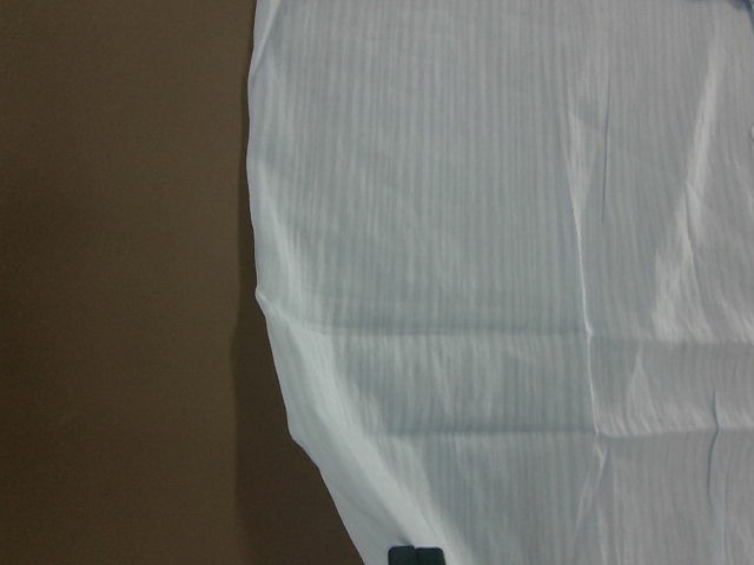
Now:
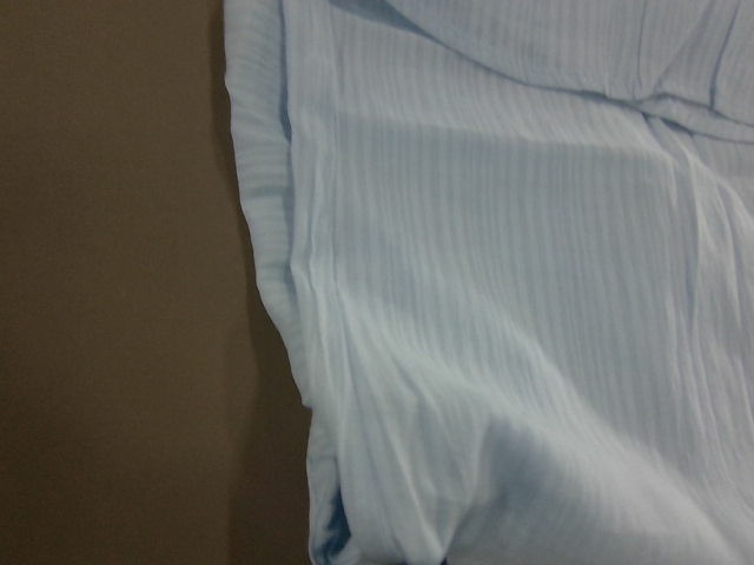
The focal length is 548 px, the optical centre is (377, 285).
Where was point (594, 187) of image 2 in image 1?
out of view
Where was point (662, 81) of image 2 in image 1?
out of view
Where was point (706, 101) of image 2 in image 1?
out of view
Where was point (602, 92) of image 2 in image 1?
out of view
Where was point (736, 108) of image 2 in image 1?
out of view
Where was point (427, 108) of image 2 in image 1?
out of view
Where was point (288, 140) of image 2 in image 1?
out of view
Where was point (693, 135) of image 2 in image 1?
out of view
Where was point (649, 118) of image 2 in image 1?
out of view
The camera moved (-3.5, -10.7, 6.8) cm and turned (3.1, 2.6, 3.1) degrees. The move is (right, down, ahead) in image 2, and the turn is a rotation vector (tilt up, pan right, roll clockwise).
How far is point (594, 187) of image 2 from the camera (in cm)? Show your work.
In image 1: out of view, so can't triangulate
Depth by eye ≈ 22.6 cm
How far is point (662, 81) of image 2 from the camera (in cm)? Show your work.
In image 1: out of view, so can't triangulate
Depth by eye ≈ 24.8 cm
